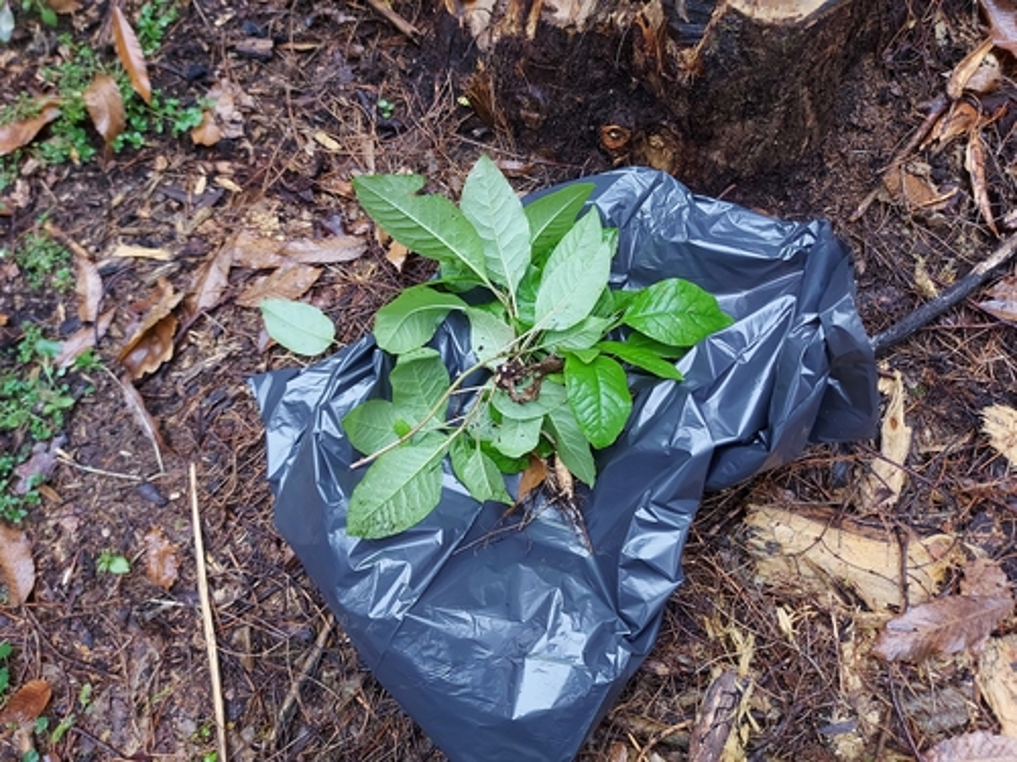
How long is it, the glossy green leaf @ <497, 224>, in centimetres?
Roughly 11.9 centimetres.

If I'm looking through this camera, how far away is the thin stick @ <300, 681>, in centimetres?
Roughly 83.9 centimetres.

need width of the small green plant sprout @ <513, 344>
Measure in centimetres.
Roughly 29.3 centimetres.

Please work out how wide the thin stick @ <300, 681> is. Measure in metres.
Roughly 0.007 metres.

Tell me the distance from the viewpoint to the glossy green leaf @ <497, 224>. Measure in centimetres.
Roughly 80.2 centimetres.

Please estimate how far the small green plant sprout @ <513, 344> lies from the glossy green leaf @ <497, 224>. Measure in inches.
Roughly 3.9 inches.

